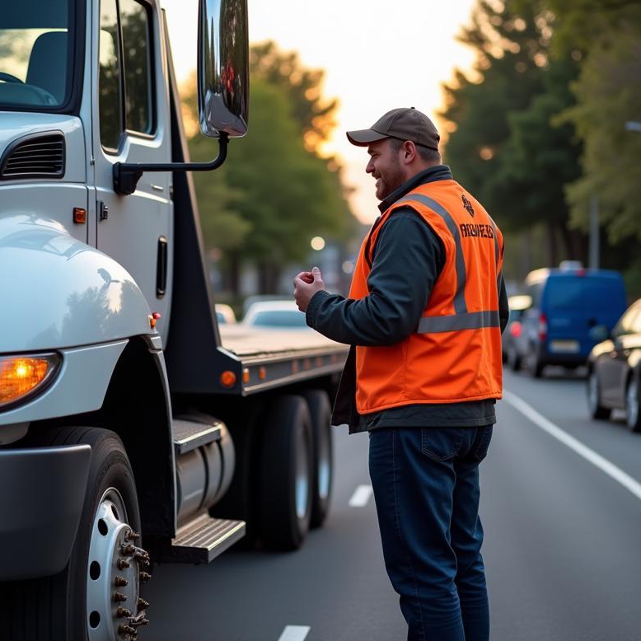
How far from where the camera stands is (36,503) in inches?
162

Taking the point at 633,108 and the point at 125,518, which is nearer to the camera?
the point at 125,518

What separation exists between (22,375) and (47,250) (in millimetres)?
560

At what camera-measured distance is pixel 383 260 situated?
479 centimetres

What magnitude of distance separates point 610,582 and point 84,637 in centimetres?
409

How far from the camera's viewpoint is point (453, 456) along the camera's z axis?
4.81 m

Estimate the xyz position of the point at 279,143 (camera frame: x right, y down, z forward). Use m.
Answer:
(-1.87, -8.12, 67.10)

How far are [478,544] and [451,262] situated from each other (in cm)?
103

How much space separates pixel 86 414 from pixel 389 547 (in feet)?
3.68

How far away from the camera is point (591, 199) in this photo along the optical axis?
51.7 metres

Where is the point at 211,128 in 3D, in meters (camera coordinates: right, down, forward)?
(-0.39, -0.68, 5.20)

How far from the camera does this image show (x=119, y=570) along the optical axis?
15.7ft

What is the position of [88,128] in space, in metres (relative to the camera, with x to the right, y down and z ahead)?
(-0.88, -0.73, 5.52)

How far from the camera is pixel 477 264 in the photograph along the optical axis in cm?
492

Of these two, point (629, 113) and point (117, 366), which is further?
point (629, 113)

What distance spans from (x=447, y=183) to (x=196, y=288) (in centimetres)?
212

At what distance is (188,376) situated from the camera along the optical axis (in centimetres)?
688

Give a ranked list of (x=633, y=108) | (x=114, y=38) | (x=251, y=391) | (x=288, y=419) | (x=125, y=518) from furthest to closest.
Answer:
(x=633, y=108) > (x=288, y=419) > (x=251, y=391) > (x=114, y=38) > (x=125, y=518)

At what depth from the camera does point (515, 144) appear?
220 ft

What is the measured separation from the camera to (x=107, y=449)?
4692 millimetres

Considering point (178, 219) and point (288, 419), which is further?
point (288, 419)

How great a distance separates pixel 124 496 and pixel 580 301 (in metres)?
25.1

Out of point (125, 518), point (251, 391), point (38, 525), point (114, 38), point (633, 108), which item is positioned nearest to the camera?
point (38, 525)
